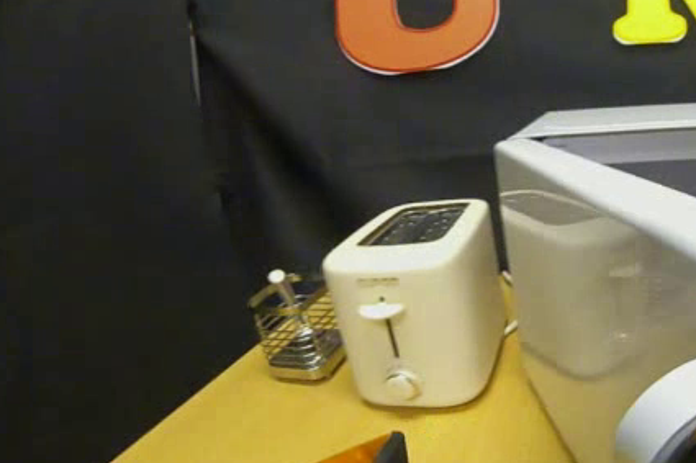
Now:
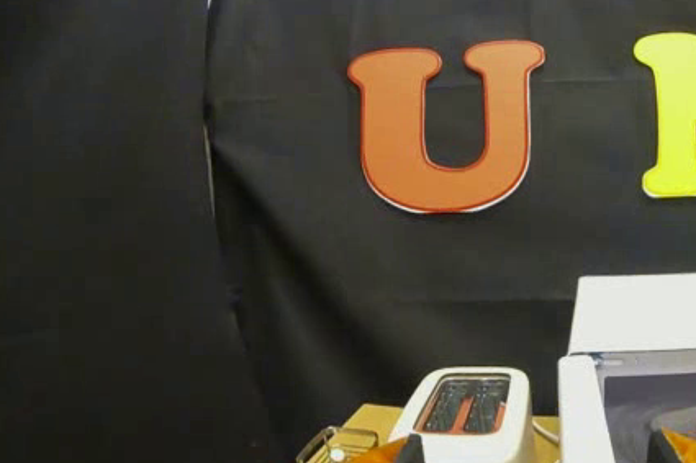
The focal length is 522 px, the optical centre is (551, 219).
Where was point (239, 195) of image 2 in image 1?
[223, 80]
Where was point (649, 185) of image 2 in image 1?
[620, 32]
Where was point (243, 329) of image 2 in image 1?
[230, 216]
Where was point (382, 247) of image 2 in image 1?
[358, 113]
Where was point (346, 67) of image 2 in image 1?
out of view
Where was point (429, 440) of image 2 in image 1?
[363, 251]
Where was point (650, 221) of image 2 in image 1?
[625, 68]
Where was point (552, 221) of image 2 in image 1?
[526, 74]
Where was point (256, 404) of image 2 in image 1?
[244, 292]
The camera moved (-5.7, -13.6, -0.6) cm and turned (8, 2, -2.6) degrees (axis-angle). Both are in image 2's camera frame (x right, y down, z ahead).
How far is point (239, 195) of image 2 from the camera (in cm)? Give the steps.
In image 1: (223, 80)
Lens distortion: too large to triangulate
Depth ≈ 73.5 cm
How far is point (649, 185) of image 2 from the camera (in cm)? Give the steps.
In image 1: (620, 32)
Lens distortion: too large to triangulate
Depth ≈ 76.2 cm
